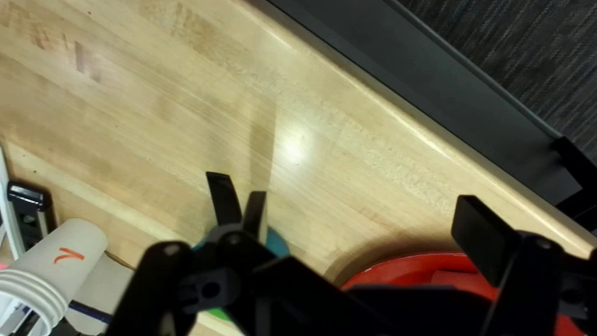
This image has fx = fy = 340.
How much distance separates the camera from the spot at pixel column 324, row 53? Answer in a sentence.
Measured from the camera, the spot at pixel column 324, row 53 is 261 millimeters away.
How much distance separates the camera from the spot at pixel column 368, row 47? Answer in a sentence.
Measured from the camera, the spot at pixel column 368, row 47 is 1278 millimeters away.
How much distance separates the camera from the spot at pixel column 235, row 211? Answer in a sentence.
Measured from the camera, the spot at pixel column 235, row 211 is 253 millimeters away.
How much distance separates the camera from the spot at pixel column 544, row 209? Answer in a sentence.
Measured from the camera, the spot at pixel column 544, row 209 is 302 millimeters away.
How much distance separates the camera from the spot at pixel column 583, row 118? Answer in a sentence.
Measured from the camera, the spot at pixel column 583, row 118 is 1221 millimeters away.
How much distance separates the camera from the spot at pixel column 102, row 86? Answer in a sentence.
Measured from the camera, the spot at pixel column 102, row 86 is 303 millimeters away.
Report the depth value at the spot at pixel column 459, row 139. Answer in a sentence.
In camera coordinates, the spot at pixel column 459, row 139 has a depth of 300 millimeters.
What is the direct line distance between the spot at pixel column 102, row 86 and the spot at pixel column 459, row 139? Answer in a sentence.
The straight-line distance between the spot at pixel column 102, row 86 and the spot at pixel column 459, row 139 is 318 millimeters.
